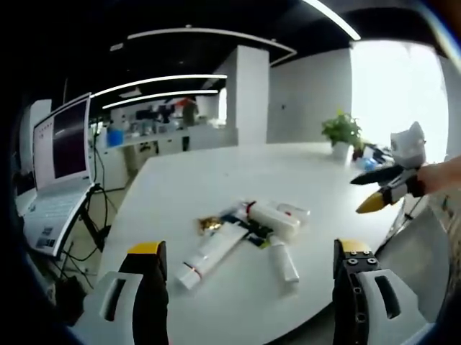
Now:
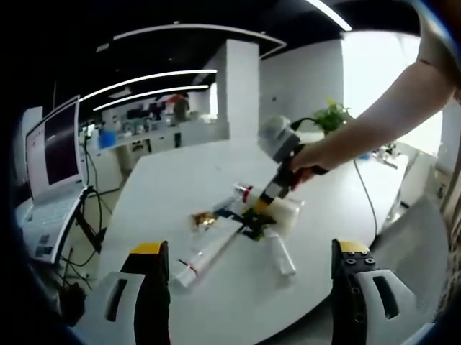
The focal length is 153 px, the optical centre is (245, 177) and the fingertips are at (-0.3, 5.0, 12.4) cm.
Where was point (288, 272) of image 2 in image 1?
[292, 280]
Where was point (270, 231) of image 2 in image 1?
[275, 239]
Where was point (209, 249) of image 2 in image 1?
[215, 254]
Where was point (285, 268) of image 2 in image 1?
[289, 275]
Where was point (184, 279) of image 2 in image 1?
[188, 282]
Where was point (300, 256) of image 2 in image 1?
[304, 263]
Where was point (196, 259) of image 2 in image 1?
[201, 263]
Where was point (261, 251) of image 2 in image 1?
[265, 258]
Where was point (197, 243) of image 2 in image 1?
[203, 247]
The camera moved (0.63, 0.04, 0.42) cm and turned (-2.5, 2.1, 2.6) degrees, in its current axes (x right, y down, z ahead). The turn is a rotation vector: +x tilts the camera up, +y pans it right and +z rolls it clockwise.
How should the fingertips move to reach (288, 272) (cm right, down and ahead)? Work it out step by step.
Same point in image 1: (292, 280)
Lens distortion: too large to triangulate
Depth by eye ≈ 19.6 cm
Right of the camera ≈ 6.7 cm
Down from the camera ≈ 14.8 cm
From the fingertips = (right, down, depth) − fingertips = (6.7, 14.8, 19.6) − (-0.3, 5.0, 12.4) = (7.0, 9.8, 7.2) cm
Between the fingers? no
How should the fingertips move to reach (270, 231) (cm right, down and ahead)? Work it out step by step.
Same point in image 1: (275, 239)
Lens distortion: small
With the camera's turn undone = (275, 239) rotated by (2.5, -2.1, -2.6) degrees = (271, 230)
Parallax in x = 271 − 270 = 1 px, too small to triangulate
Depth by eye ≈ 28.7 cm
Right of the camera ≈ 5.0 cm
Down from the camera ≈ 10.9 cm
From the fingertips = (right, down, depth) − fingertips = (5.0, 10.9, 28.7) − (-0.3, 5.0, 12.4) = (5.3, 5.9, 16.3) cm
Between the fingers? no
